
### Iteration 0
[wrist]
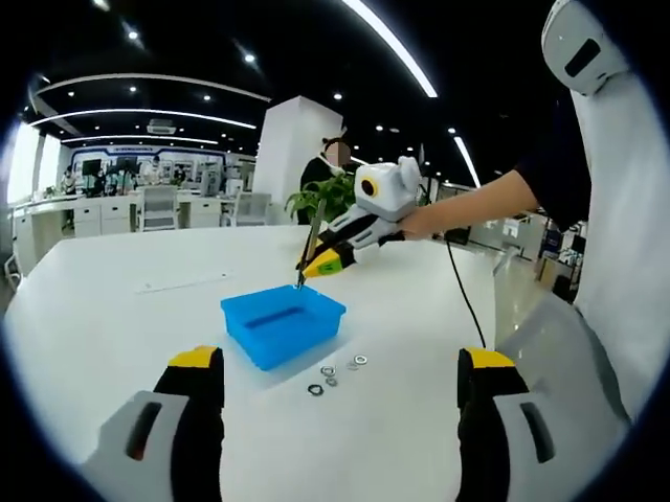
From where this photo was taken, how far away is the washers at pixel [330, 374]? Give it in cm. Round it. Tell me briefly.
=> I'd estimate 26 centimeters.
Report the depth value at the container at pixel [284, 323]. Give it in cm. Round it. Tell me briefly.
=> About 36 centimeters from the camera.
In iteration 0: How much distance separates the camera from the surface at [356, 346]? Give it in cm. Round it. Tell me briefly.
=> Its depth is about 33 centimeters.
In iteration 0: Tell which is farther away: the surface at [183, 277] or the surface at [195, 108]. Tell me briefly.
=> The surface at [195, 108] is more distant.

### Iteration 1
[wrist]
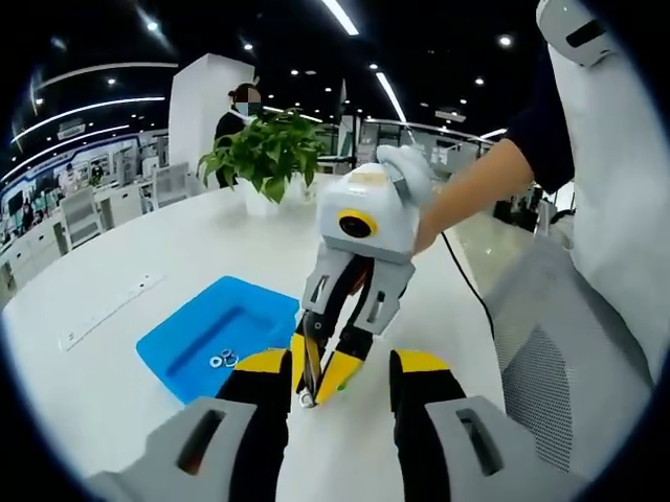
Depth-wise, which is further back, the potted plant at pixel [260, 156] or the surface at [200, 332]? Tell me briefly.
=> the potted plant at pixel [260, 156]
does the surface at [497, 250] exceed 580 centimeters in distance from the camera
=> No.

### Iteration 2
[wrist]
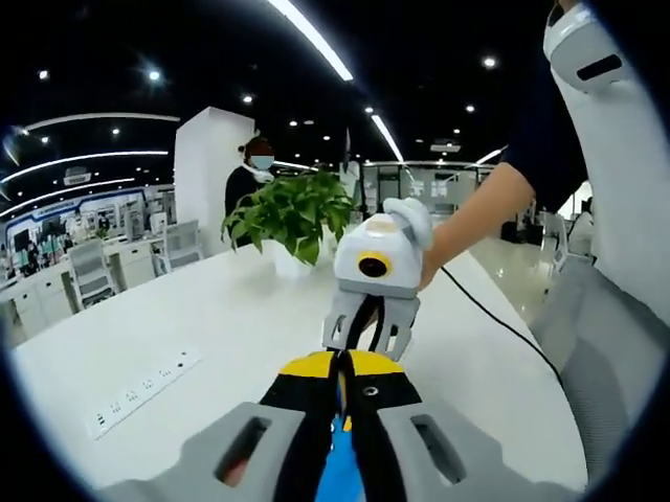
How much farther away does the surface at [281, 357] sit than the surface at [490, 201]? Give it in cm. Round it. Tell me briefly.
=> Close to 9 centimeters.
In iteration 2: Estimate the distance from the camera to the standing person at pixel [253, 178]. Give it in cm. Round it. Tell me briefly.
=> Estimated at 136 centimeters.
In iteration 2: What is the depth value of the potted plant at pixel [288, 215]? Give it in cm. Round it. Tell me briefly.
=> About 56 centimeters.
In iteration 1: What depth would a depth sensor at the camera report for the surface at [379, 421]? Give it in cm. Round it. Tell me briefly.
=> Close to 16 centimeters.
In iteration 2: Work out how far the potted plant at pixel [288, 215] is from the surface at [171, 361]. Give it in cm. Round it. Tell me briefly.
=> roughly 44 centimeters
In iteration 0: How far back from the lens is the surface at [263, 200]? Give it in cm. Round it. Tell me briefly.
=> Depth: 265 centimeters.
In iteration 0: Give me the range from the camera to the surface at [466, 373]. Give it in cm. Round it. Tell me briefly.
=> Somewhere near 8 centimeters.
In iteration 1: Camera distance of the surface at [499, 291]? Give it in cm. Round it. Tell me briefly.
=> Depth: 32 centimeters.
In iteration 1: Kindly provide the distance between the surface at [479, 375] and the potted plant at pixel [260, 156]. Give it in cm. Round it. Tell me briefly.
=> It comes to 65 centimeters.
